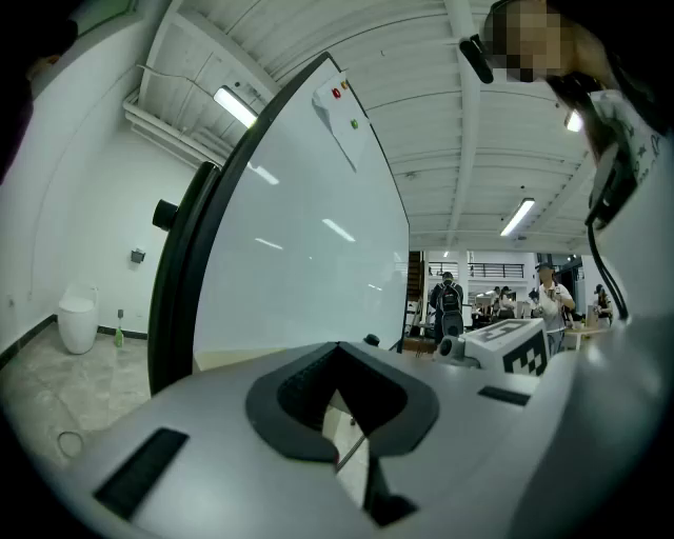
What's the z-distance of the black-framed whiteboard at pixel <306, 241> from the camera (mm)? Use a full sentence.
From where the picture was taken, the black-framed whiteboard at pixel <306, 241> is about 235 mm away.

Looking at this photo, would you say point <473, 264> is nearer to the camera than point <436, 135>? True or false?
false

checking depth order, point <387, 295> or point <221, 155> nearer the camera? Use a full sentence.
Of point <387, 295> and point <221, 155>, the camera is closer to point <387, 295>.

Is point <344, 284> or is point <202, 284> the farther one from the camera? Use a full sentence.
Seen from the camera, of point <344, 284> and point <202, 284> the further one is point <344, 284>.

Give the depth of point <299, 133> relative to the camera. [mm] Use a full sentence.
Point <299, 133> sits 202 mm from the camera.

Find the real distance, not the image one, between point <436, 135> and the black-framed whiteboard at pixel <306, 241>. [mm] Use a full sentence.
distance from point <436, 135> to the black-framed whiteboard at pixel <306, 241> is roughly 2283 mm

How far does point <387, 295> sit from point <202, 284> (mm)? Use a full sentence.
distance from point <202, 284> to point <387, 295> is roughly 605 mm

